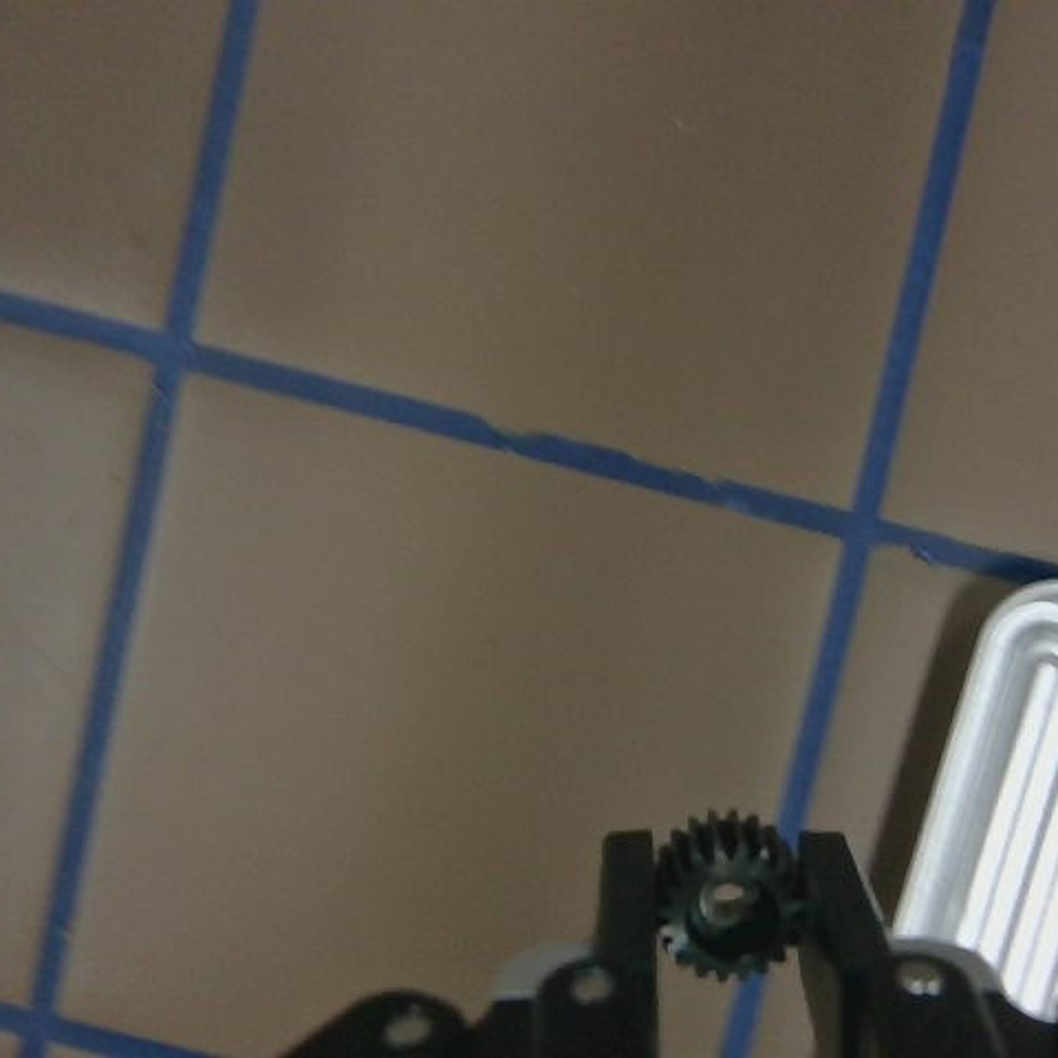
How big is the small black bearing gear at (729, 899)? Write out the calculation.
Real size: about 2.2 cm
Edges: (716, 815), (741, 976)
Size in pixels = sqrt((741 - 716)^2 + (976 - 815)^2) = 163 px
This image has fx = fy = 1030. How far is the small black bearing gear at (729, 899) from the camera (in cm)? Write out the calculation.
Distance = focal length * real size / size in pixels = 1030 * 2.2 / 163 = 13.9 cm
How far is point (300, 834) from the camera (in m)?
0.36
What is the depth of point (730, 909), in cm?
13.9
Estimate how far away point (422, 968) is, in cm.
36.1
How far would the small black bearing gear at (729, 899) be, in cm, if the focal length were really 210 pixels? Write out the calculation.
Distance = focal length * real size / size in pixels = 210 * 2.2 / 163 = 2.8 cm
